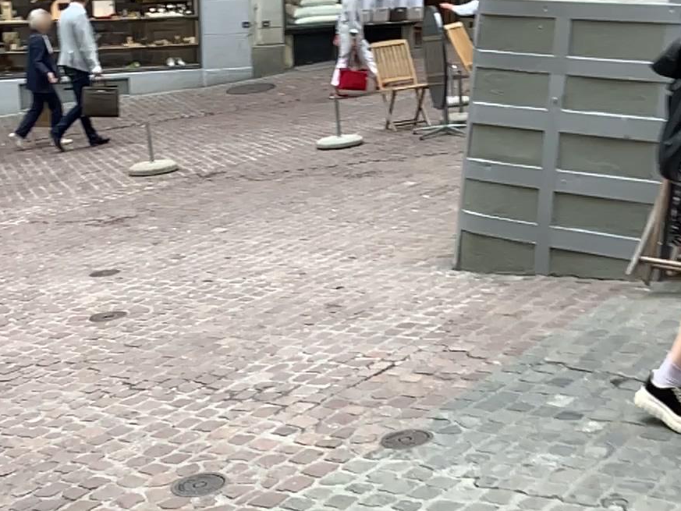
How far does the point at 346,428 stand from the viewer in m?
4.41

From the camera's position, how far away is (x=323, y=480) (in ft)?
13.0

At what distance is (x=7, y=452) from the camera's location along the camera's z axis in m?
4.55

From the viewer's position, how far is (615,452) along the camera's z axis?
12.9 feet

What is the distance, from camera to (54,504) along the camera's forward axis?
4.00 m
